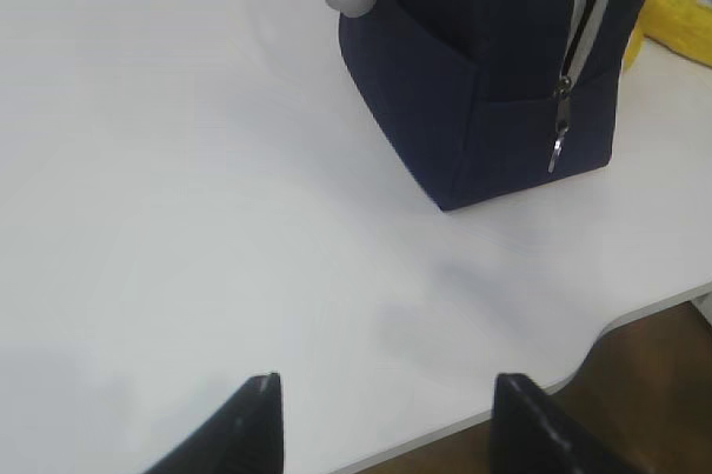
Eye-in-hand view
How far to the left or right of where the gripper is pointing is the lunch bag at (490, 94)?
2.5 inches right
By how much should the gripper move forward to bring its tips level with the lunch bag?
10.0 inches
